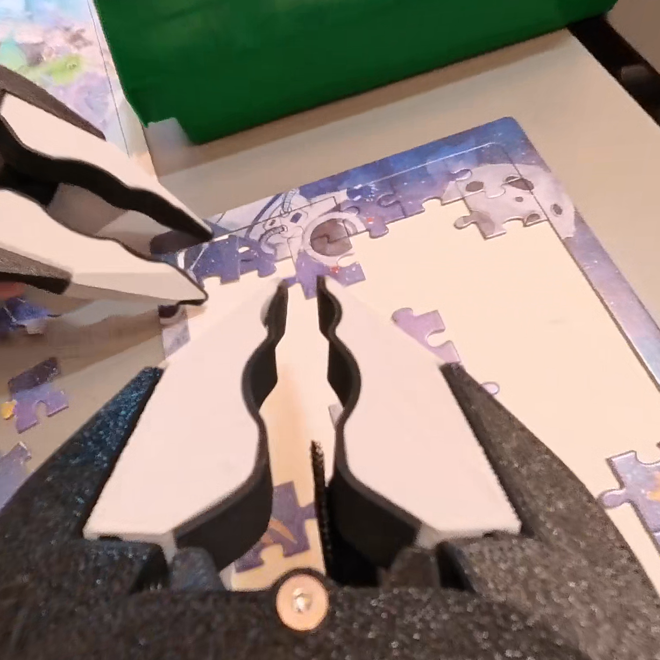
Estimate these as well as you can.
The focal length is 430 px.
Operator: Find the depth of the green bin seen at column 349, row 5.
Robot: approximately 21.4 centimetres
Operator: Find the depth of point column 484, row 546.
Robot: approximately 6.3 centimetres
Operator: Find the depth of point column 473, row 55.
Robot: approximately 26.6 centimetres
